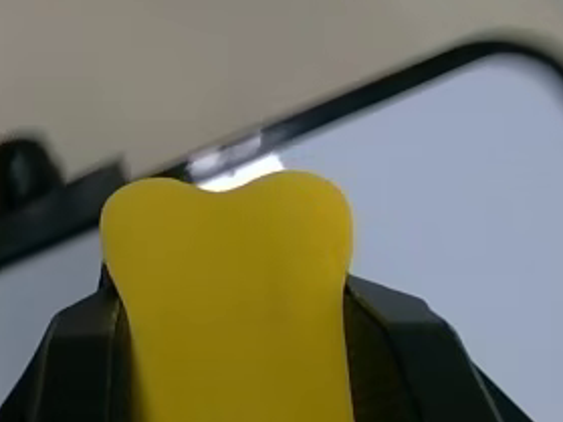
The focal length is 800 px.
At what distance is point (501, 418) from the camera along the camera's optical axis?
7.5 centimetres

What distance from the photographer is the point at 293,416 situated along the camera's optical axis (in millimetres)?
88

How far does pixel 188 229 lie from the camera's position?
99mm

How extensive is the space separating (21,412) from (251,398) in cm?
2.7

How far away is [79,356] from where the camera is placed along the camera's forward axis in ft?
0.259

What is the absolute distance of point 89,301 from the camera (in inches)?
3.69

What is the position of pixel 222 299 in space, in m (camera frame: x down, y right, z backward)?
(0.011, -0.007, -0.096)

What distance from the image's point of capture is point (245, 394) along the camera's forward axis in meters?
0.090

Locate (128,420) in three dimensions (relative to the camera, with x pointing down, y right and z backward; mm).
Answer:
(22, -16, -82)

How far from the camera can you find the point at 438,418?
0.237 ft

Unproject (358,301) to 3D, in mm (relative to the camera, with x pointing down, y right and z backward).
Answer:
(11, 9, -95)

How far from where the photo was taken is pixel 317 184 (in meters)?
0.108

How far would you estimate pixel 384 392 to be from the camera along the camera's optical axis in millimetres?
81
